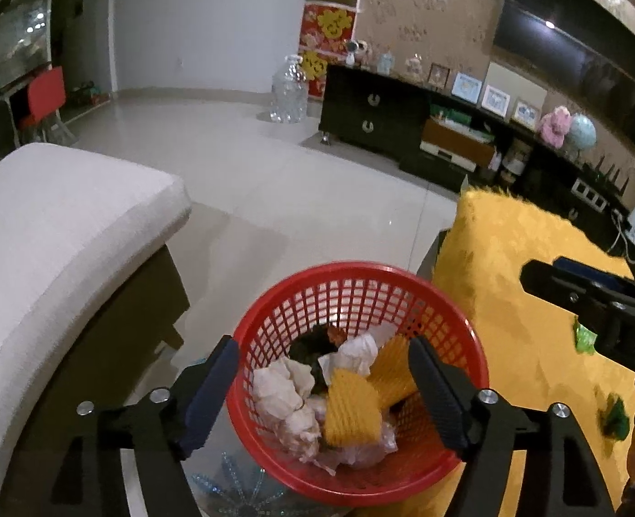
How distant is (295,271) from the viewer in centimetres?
78.8

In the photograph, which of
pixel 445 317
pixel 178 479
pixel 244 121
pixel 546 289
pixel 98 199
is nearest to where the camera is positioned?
pixel 178 479

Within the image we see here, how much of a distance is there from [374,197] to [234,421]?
3.410 ft

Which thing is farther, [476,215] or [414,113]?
[414,113]

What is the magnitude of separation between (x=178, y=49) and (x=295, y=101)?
1385mm

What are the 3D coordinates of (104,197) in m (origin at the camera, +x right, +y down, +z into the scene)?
(-0.274, -0.081, 0.280)

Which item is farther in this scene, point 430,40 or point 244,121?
point 244,121

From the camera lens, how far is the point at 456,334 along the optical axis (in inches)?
8.77

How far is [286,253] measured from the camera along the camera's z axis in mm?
832

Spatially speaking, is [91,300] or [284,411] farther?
[91,300]

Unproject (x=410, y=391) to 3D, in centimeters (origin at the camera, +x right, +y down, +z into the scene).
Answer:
(8.7, 12.3, 23.2)

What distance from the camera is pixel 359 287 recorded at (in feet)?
0.905

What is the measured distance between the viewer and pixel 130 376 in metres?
0.376

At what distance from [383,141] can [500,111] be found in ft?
1.952

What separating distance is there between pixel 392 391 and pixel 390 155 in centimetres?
129.1

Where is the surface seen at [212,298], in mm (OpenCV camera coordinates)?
(-275, 101, 691)

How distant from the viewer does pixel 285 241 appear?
86.6cm

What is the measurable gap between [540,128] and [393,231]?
0.928 m

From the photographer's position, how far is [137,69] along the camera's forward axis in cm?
196.4

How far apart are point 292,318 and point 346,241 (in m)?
0.648

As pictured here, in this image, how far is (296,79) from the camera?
1421 millimetres

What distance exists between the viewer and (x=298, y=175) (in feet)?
3.751

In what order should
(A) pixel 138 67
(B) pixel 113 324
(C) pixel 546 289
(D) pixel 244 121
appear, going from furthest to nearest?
(A) pixel 138 67
(D) pixel 244 121
(B) pixel 113 324
(C) pixel 546 289
